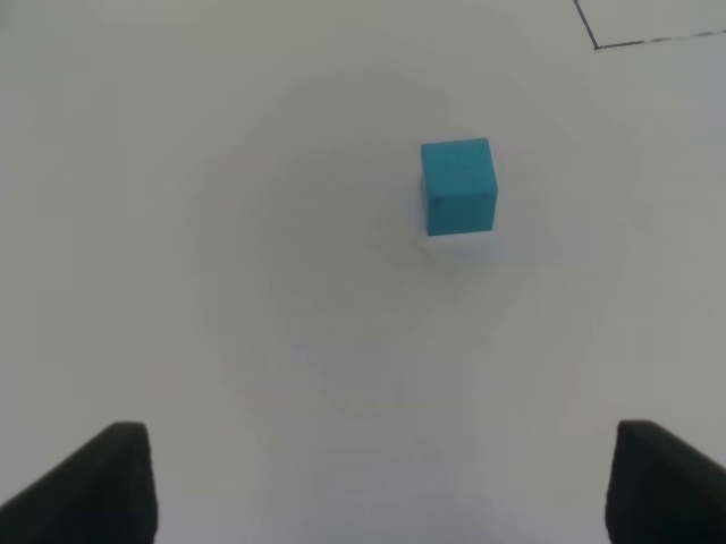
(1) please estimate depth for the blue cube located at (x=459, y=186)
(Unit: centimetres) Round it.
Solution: 39 centimetres
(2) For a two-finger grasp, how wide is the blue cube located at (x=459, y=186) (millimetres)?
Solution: 42 millimetres
